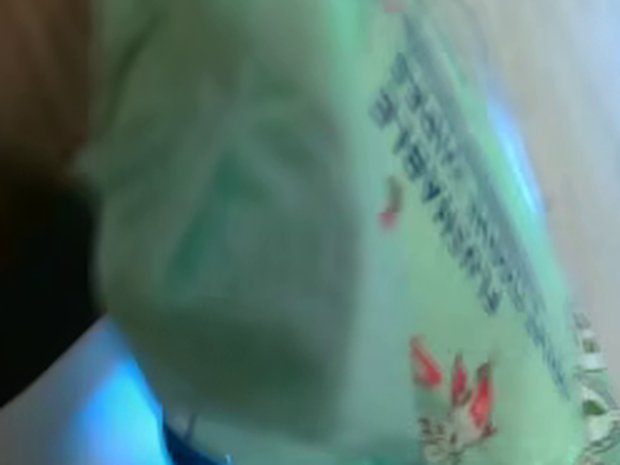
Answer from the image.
Looking at this photo, what's the depth of the spot at x=531, y=136? A rough figure will do. Answer: about 213 mm
Looking at this photo, what's the depth of the spot at x=518, y=96? A rough figure will do. Answer: about 209 mm
Looking at this photo, what's the depth of the spot at x=573, y=283? A rough figure will do. Answer: about 230 mm
Looking at this photo, what's the depth of the spot at x=8, y=213? A rough figure will do. Answer: about 171 mm
